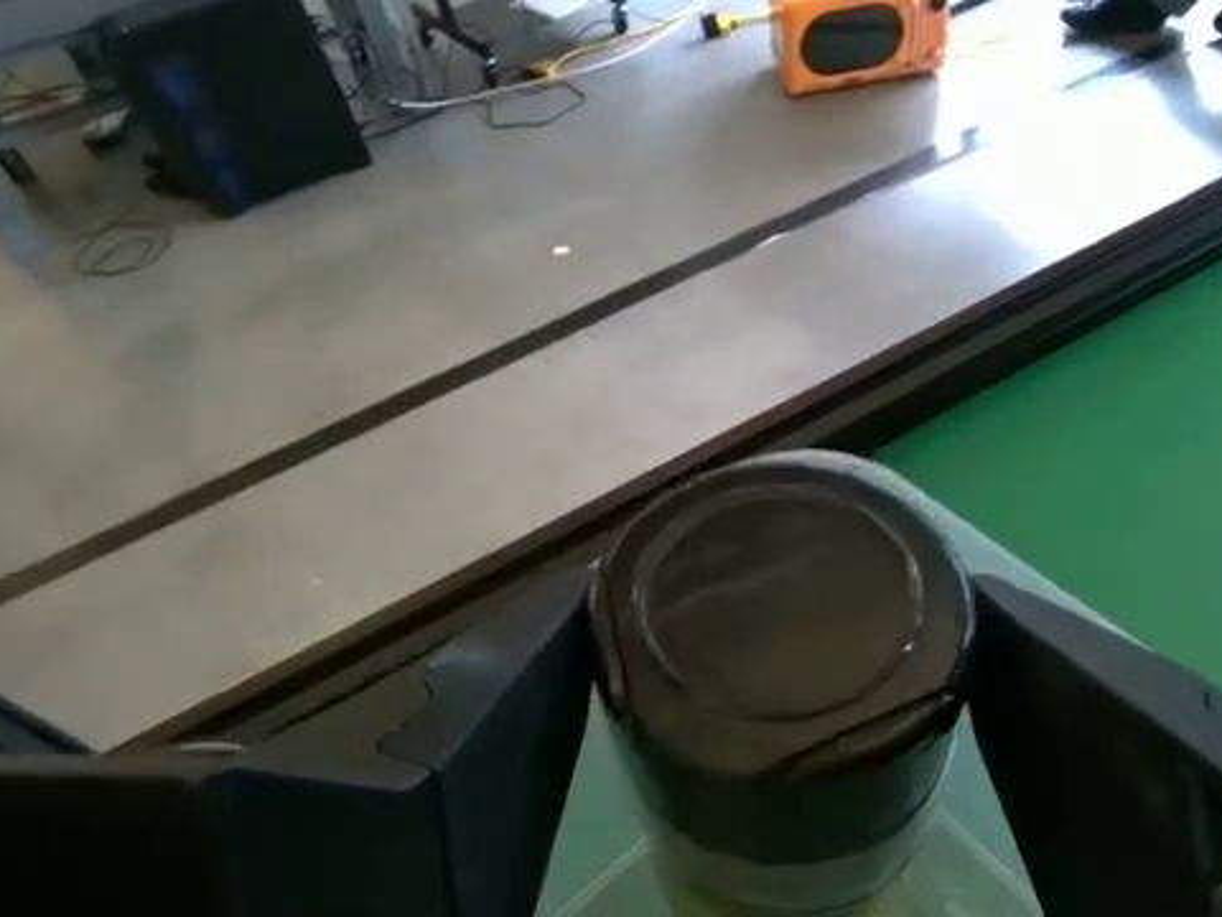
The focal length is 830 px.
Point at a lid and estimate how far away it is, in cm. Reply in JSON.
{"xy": [782, 607], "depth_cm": 8.9}
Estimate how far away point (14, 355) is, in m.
1.865
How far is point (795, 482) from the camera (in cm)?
9.9
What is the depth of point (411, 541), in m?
1.329
